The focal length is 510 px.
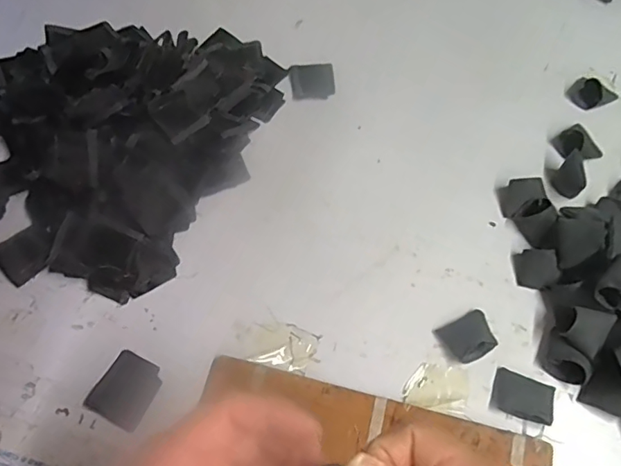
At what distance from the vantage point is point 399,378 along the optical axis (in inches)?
17.06

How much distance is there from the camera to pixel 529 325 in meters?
0.456

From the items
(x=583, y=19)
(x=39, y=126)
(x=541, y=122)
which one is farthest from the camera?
(x=583, y=19)

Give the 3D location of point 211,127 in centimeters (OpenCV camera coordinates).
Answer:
(-10.1, -10.7, 51.8)

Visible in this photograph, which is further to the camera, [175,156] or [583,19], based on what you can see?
[583,19]

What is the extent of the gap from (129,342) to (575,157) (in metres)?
0.460

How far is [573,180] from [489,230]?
0.095 meters

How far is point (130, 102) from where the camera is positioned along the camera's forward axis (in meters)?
0.490

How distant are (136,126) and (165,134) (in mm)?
27

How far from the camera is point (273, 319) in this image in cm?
45.7

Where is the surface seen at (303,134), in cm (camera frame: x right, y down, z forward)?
(-0.7, -10.6, 55.5)

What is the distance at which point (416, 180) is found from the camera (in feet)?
1.745

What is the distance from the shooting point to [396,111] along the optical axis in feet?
1.907

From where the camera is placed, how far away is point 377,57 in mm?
631

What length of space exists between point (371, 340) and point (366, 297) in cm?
4.1

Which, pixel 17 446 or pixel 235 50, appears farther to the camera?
pixel 235 50

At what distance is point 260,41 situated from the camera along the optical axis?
2.018 feet

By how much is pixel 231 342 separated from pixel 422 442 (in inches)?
10.39

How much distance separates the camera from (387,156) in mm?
546

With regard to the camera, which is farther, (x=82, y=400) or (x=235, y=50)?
(x=235, y=50)

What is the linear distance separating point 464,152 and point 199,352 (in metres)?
0.340

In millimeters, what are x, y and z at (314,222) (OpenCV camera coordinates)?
(4, -10, 504)

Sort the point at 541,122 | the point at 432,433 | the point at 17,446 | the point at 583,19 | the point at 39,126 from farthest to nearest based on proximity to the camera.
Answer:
the point at 583,19 > the point at 541,122 > the point at 39,126 > the point at 17,446 > the point at 432,433
